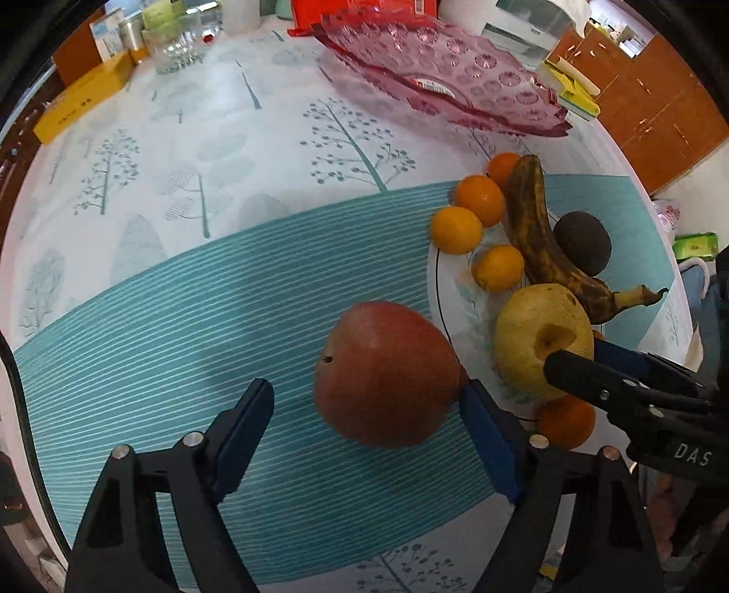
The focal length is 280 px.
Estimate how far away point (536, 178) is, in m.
0.157
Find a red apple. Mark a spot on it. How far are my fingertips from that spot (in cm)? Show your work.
Where the fingertips would meet: at (362, 382), depth: about 13.1 cm
Red apple: at (388, 373), depth: about 9.7 cm
Forward = object depth - fingertip depth = 9.7 - 13.1 = -3.4 cm
Right of the fingertips: about 0.9 cm
Down from the fingertips: about -1.2 cm
Total distance = sqrt(forward^2 + right^2 + down^2) = sqrt((-3.4)^2 + 0.9^2 + (-1.2)^2) = 3.7 cm
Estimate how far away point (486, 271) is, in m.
0.166
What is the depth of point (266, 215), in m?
0.171
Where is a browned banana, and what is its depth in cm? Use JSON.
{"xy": [547, 264], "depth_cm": 17.1}
